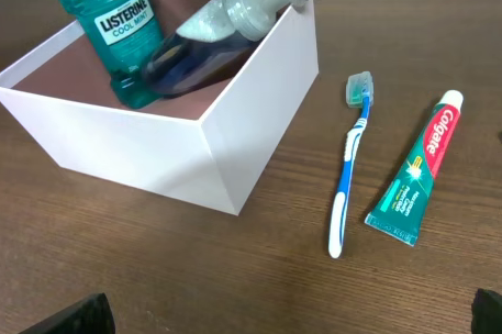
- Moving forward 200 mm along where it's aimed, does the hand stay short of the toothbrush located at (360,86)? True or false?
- True
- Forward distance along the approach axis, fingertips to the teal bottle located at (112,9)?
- About 271 mm
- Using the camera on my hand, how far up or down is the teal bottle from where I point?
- Up by 80 mm
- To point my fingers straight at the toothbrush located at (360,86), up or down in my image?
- Up
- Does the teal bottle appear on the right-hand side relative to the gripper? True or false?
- False
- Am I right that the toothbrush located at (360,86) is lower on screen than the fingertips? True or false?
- False
